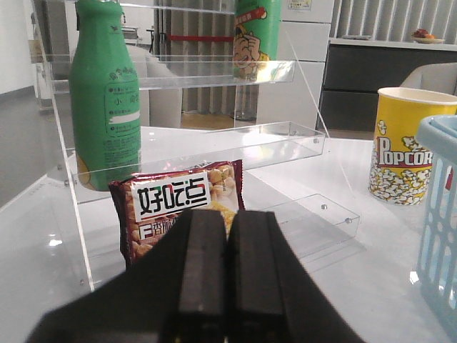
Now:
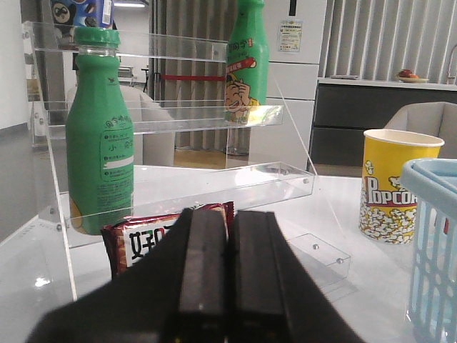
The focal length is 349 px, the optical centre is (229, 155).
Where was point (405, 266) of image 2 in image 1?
[414, 227]
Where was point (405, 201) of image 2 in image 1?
[418, 162]
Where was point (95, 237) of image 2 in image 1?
[103, 193]
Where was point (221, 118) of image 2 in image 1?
[229, 75]
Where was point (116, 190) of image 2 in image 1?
[123, 146]
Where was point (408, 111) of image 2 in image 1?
[423, 72]
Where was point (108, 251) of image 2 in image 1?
[116, 206]
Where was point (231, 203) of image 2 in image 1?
[240, 161]
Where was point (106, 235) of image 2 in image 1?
[113, 191]
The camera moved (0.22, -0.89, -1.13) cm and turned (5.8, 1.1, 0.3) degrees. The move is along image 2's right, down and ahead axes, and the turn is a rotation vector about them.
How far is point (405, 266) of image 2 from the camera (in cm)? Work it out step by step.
Same point in image 1: (414, 227)
Lens distortion: small
Corrected for the turn = (414, 227) rotated by (-5.8, -1.1, -0.3) degrees = (411, 263)
Parallax in x = 411 - 405 = 6 px, too small to triangulate
Depth ~ 52.7 cm
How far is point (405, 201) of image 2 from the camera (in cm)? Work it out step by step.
Same point in image 1: (418, 162)
Lens distortion: small
Corrected for the turn = (418, 162) rotated by (-5.8, -1.1, -0.3) degrees = (411, 196)
Parallax in x = 411 - 405 = 6 px, too small to triangulate
Depth ~ 56.3 cm
